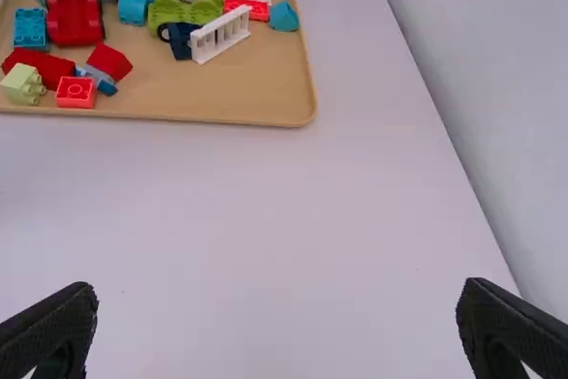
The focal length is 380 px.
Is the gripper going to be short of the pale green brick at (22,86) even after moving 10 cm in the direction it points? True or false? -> True.
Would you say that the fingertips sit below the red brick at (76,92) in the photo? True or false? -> True.
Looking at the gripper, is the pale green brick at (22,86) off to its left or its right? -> Left.
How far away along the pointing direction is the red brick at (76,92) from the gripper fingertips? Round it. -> 0.32 m.
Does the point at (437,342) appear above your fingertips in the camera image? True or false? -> False.
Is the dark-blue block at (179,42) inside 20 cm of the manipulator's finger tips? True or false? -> False.
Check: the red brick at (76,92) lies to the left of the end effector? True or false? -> True.
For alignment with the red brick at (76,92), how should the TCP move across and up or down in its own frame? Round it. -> Left by 0.21 m, down by 0.03 m.
